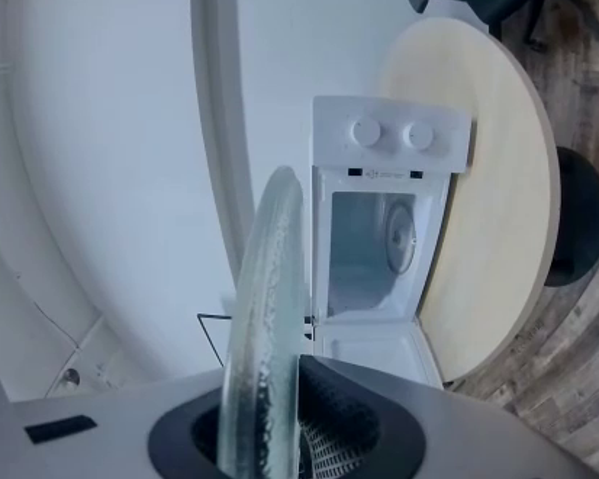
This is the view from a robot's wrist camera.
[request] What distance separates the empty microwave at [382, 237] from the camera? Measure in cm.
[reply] 60.6 centimeters
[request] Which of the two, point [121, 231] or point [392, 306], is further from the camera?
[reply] point [121, 231]
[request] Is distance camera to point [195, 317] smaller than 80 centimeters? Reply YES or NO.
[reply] NO
